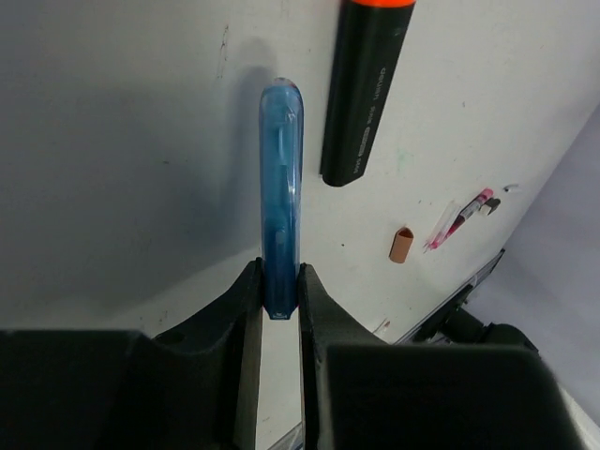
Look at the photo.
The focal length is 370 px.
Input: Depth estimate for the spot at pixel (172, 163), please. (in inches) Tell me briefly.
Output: From where the picture was taken, the spot at pixel (172, 163) is about 4 in away.
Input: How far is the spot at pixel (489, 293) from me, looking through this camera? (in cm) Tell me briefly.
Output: Measured from the camera, the spot at pixel (489, 293) is 92 cm away.
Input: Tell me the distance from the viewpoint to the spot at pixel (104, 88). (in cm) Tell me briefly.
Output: From where the picture was taken, the spot at pixel (104, 88) is about 9 cm away.
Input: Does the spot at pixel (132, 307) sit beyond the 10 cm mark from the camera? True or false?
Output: True.
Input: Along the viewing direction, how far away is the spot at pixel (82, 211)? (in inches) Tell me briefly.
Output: Along the camera's viewing axis, the spot at pixel (82, 211) is 4 in out.
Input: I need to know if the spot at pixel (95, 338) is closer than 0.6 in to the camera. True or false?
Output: False.
